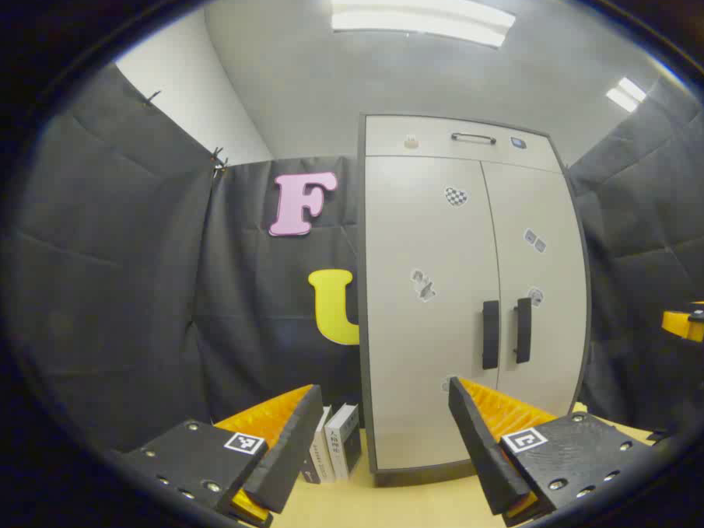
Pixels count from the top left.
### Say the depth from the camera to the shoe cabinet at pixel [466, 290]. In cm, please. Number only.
45.0

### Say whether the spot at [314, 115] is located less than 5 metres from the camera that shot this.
Yes

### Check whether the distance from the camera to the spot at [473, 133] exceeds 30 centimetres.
Yes

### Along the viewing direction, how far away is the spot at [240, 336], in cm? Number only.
91.9

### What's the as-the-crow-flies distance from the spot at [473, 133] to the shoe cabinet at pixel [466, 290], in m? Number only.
0.476

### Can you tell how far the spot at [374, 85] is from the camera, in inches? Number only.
65.0

